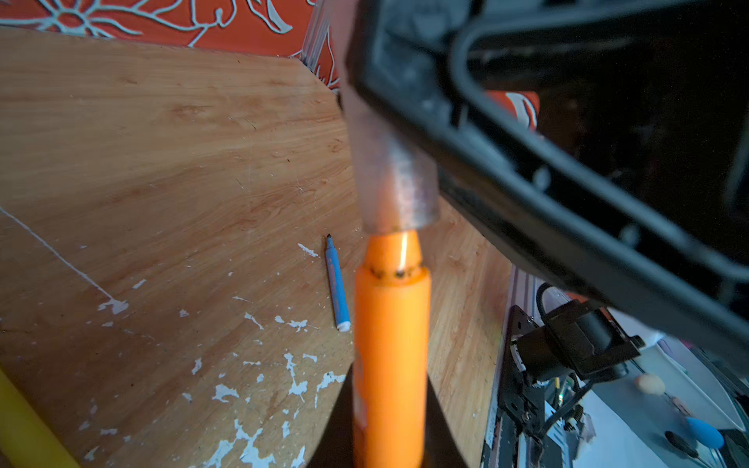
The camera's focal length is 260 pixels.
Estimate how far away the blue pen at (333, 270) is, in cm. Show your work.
True size ~ 11.8 cm
Edge pixels: (327, 236), (344, 332)
Size in the image = sqrt((344 - 327)**2 + (332 - 236)**2) = 97 px
Distance from the camera = focal length * true size / size in the image = 260 * 11.8 / 97 = 31.6 cm
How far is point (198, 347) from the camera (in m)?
0.219
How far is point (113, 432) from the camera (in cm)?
17.1
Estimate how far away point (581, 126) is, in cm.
6.6
